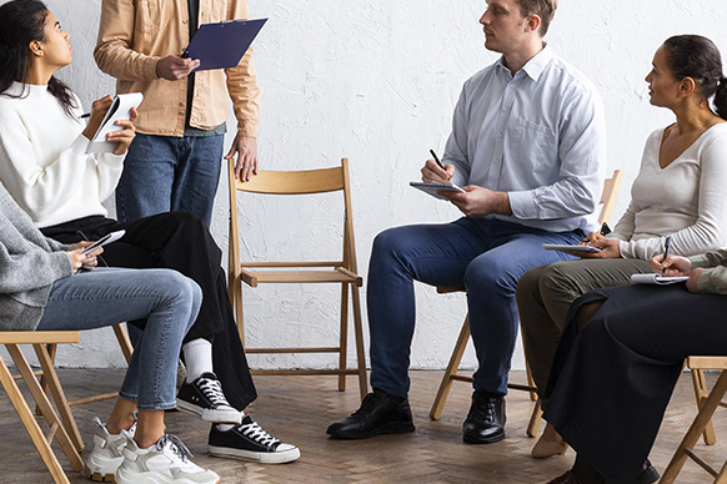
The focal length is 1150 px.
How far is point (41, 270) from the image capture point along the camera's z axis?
312cm

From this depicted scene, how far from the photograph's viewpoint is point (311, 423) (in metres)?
4.08

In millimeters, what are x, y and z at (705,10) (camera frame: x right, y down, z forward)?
(1466, -994, 4870)

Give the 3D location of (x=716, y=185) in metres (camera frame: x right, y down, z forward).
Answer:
(1.02, -0.16, 3.31)

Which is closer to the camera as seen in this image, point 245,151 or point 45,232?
point 45,232

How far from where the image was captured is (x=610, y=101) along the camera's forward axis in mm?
4920

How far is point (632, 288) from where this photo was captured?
3.13 metres

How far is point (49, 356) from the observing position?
3.87 meters

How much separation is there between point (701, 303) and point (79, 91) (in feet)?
9.37

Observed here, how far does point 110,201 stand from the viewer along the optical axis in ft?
16.1

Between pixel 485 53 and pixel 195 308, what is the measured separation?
2.04 metres

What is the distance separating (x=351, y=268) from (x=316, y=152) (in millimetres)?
746

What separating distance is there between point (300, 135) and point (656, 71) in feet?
5.95

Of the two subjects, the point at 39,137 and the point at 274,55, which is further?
the point at 274,55

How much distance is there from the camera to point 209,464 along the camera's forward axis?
141 inches

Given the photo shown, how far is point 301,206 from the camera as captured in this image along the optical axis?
16.1 ft

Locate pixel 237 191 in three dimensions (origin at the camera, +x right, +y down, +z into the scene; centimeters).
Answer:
(-53, -21, 484)

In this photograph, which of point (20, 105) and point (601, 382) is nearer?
point (601, 382)

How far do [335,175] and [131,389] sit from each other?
1.41m

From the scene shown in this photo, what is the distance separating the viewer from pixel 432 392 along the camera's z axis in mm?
4588

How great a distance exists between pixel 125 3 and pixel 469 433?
1.96 m

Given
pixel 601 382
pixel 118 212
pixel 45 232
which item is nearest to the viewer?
pixel 601 382

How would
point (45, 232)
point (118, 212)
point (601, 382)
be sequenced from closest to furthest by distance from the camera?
point (601, 382) → point (45, 232) → point (118, 212)
